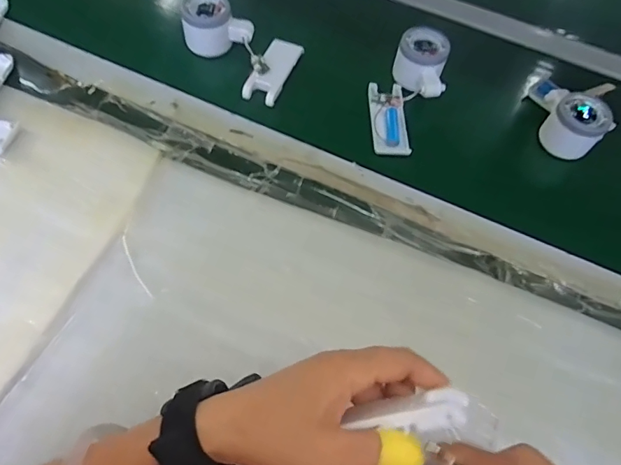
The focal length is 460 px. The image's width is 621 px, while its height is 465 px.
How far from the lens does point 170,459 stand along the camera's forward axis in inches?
9.88

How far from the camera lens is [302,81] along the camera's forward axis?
30.14 inches

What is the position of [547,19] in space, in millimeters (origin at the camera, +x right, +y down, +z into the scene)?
(643, -578, 1252)

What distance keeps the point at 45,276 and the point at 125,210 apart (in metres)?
0.09

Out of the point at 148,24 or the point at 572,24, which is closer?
the point at 572,24

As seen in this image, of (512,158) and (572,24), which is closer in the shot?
(512,158)

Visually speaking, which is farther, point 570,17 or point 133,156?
point 570,17

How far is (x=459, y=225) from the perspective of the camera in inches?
18.59

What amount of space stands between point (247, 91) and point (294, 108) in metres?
0.25

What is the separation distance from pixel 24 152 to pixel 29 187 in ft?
0.14

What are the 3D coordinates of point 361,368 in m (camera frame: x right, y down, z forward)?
(0.029, 0.078, 0.264)

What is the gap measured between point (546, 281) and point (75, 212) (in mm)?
460

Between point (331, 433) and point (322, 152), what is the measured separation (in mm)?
342

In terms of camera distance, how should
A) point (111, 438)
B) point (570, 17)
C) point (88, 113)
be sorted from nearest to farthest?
point (111, 438) → point (88, 113) → point (570, 17)

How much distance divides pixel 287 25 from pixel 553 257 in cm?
54.0

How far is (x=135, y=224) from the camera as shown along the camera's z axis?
44.6cm

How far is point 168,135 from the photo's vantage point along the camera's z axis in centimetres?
50.5

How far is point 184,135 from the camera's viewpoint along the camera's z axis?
50.8 cm

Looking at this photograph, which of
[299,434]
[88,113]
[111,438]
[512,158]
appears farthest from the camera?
[512,158]

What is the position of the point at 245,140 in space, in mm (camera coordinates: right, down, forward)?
(-72, -102, 512)

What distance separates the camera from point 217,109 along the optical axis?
528 millimetres

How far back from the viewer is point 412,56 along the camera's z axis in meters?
0.55

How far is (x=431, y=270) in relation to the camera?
0.44m
